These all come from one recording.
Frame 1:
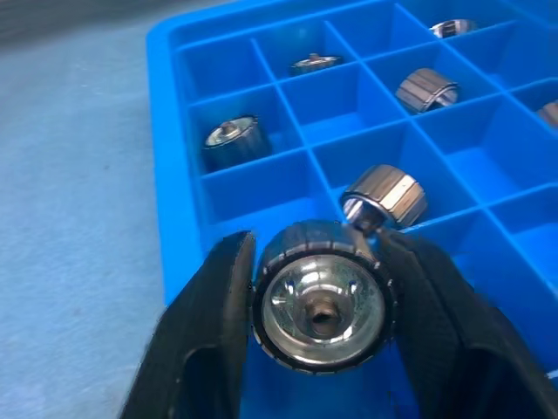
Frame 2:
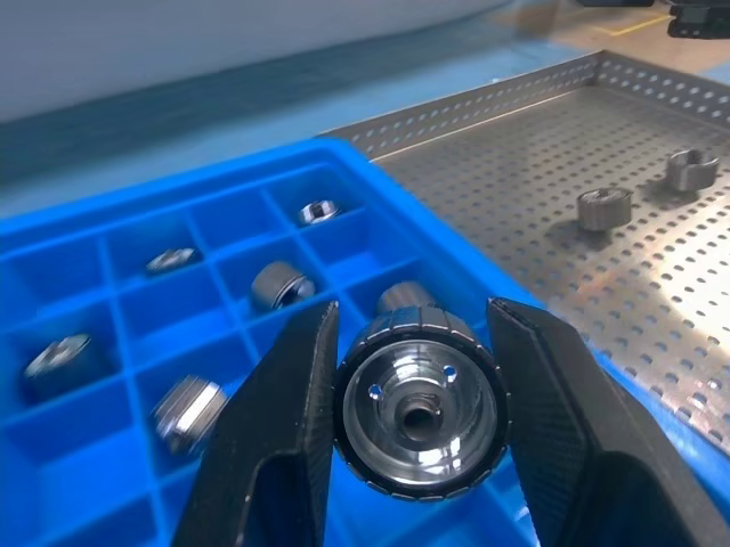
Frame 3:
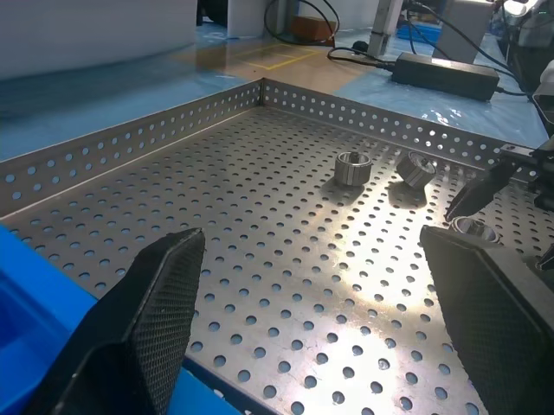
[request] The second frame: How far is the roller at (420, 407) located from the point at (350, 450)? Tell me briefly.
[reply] About 1.6 centimetres, straight-line.
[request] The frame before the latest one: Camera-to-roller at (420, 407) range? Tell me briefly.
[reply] About 7.9 centimetres from the camera.
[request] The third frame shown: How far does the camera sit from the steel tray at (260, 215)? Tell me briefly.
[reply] The camera is 27.8 centimetres from the steel tray at (260, 215).
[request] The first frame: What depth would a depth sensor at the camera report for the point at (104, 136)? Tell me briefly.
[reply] 25.1 centimetres, roughly.
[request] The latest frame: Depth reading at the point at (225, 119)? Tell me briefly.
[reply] Around 44.2 centimetres.
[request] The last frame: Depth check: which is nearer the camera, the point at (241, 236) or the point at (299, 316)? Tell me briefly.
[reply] The point at (299, 316) is nearer.
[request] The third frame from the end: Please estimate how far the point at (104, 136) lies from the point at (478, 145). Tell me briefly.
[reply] I get 25.0 centimetres.
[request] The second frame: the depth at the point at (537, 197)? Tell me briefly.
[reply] The camera is 36.1 centimetres from the point at (537, 197).
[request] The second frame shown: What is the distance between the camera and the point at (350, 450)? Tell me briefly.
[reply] Estimated at 8.2 centimetres.
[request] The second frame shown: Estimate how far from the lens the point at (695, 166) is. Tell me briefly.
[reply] About 34.8 centimetres.
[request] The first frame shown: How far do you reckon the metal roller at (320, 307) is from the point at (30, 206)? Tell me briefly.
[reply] I'd say 22.0 centimetres.
